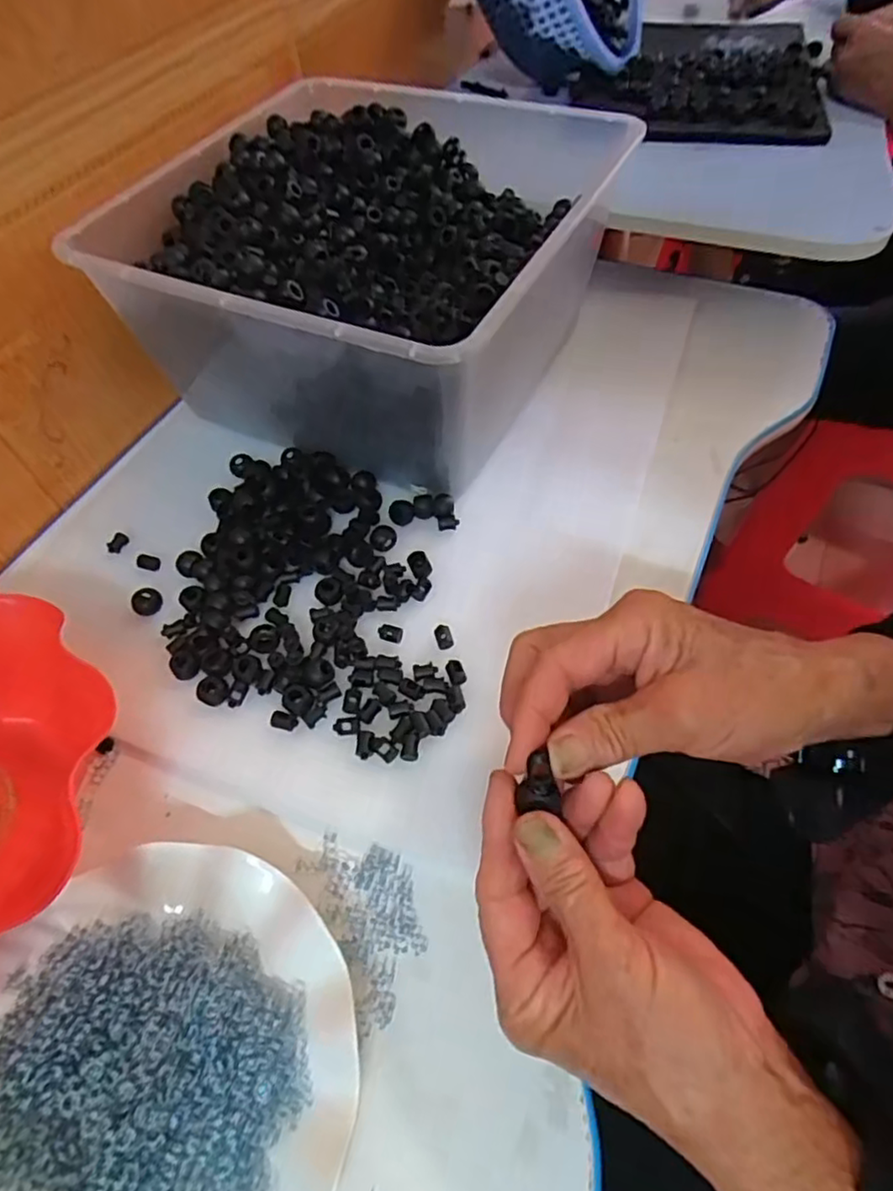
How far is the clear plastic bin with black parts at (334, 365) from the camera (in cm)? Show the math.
Opposite edges: (57, 234), (534, 390)
True span ≈ 37.6 cm
Span in the image = √((534 - 57)² + (390 - 234)²) = 502 px
Focal length ≈ 630 px
Depth = focal length · true span / span in the image = 630 · 37.6 / 502 = 47.2 cm
